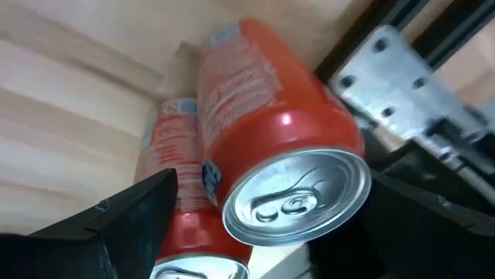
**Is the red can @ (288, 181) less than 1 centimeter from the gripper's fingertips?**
no

